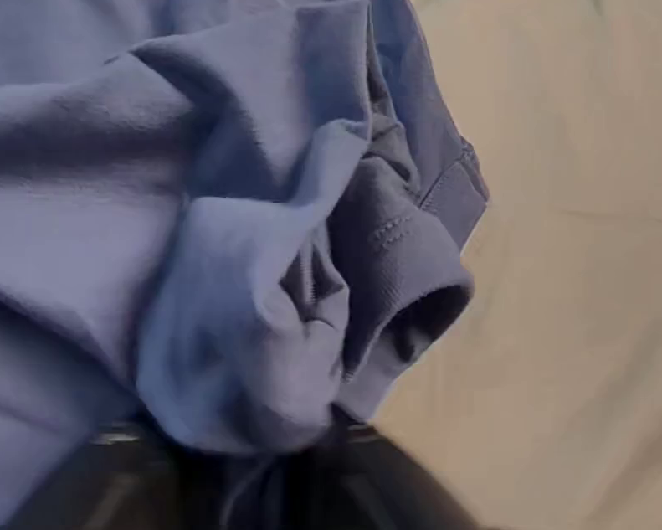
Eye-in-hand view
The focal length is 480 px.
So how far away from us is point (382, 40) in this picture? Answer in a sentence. Looking through the camera, point (382, 40) is about 16.9 cm away.
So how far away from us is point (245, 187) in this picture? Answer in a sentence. Looking through the camera, point (245, 187) is about 11.1 cm away.
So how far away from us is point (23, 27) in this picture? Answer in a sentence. Looking through the camera, point (23, 27) is about 13.8 cm away.
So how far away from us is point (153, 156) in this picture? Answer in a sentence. Looking through the camera, point (153, 156) is about 11.5 cm away.
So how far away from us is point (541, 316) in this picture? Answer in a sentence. Looking through the camera, point (541, 316) is about 14.2 cm away.
